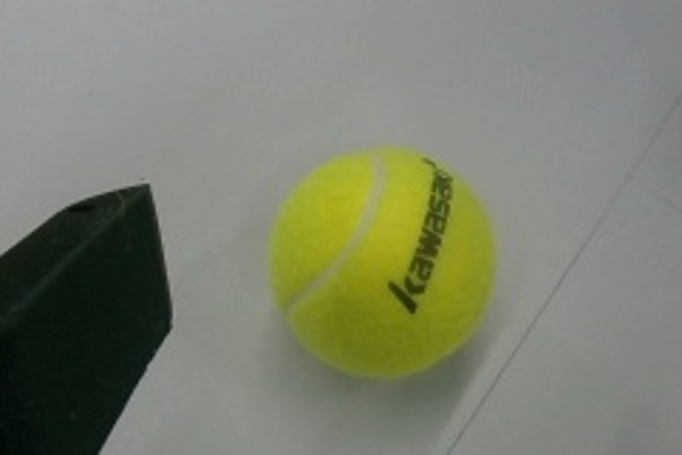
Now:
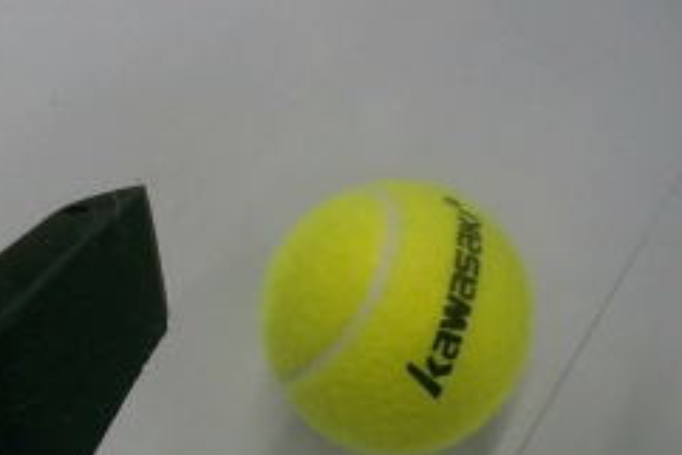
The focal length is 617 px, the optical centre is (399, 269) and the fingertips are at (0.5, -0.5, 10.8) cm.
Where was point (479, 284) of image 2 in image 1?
[448, 222]
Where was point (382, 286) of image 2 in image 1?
[369, 221]
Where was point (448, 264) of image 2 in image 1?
[423, 204]
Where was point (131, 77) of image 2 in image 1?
[153, 80]
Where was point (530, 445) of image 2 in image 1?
[497, 386]
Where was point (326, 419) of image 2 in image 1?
[321, 334]
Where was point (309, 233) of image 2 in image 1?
[311, 183]
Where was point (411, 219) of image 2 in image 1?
[394, 170]
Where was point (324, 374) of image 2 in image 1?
[320, 293]
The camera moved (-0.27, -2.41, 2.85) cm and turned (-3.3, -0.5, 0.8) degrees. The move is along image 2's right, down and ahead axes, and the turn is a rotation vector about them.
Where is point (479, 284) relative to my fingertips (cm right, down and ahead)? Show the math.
Same point in image 1: (448, 222)
Lens distortion: small
Corrected for the turn = (448, 222) rotated by (3.3, 0.5, -0.8) degrees = (453, 185)
Parallax in y = 185 - 284 = -99 px
Pixels from centre = 185 - 269 = -84 px
Depth = (focal length · move down - pixels from centre · move ahead) / parallax = (617 · (-2.41) - (-84) · 2.85) / (-99) = (-1486.97 - (-239.4)) / (-99) = -1247.57 / (-99) = 12.6 cm
Right of the camera = (x - centre x) · depth / focal length = (479 - 399) · 12.6 / 617 = 1.6 cm
Down from the camera = (y - centre y) · depth / focal length = (284 - 269) · 12.6 / 617 = 0.3 cm
From the fingertips = (right, down, depth) - fingertips = (1.6, 0.3, 12.6) - (0.5, -0.5, 10.8) = (1.1, 0.8, 1.8) cm
Between the fingers? no
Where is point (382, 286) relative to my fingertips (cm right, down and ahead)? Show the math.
Same point in image 1: (369, 221)
Lens distortion: small
Corrected for the turn = (369, 221) rotated by (3.3, 0.5, -0.8) degrees = (373, 185)
Parallax in y = 185 - 286 = -101 px
Pixels from centre = 185 - 269 = -84 px
Depth = (focal length · move down - pixels from centre · move ahead) / parallax = (617 · (-2.41) - (-84) · 2.85) / (-101) = (-1486.97 - (-239.4)) / (-101) = -1247.57 / (-101) = 12.4 cm
Right of the camera = (x - centre x) · depth / focal length = (382 - 399) · 12.4 / 617 = -0.3 cm
Down from the camera = (y - centre y) · depth / focal length = (286 - 269) · 12.4 / 617 = 0.3 cm
From the fingertips = (right, down, depth) - fingertips = (-0.3, 0.3, 12.4) - (0.5, -0.5, 10.8) = (-0.8, 0.8, 1.6) cm
Between the fingers? maybe
